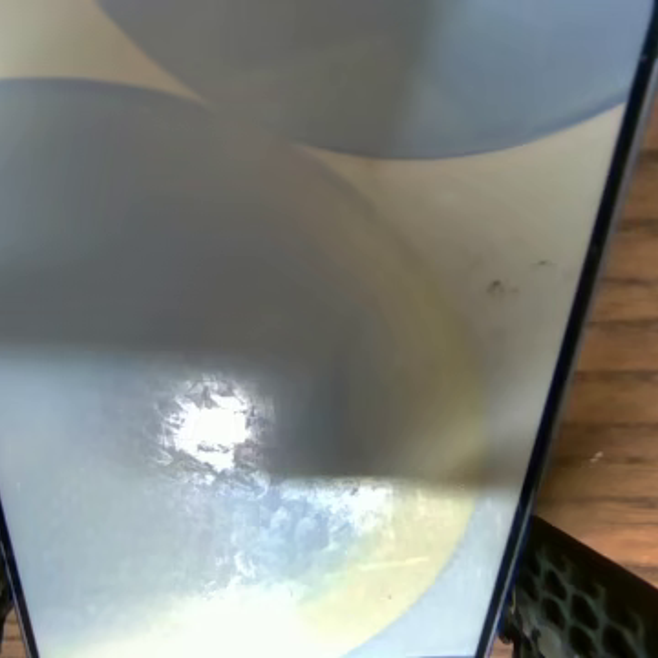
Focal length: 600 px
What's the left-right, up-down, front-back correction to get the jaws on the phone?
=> To touch the phone, the robot must shift its gripper 0.2 cm to the right, 5.6 cm up and 0.6 cm back.
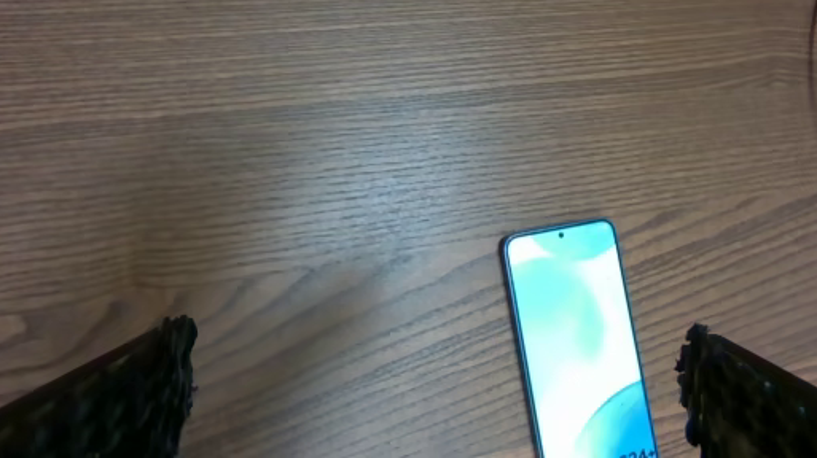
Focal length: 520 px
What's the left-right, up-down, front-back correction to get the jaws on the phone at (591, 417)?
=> To touch the phone, the robot must shift its gripper 8.9 cm to the right, 19.2 cm down and 13.9 cm forward.
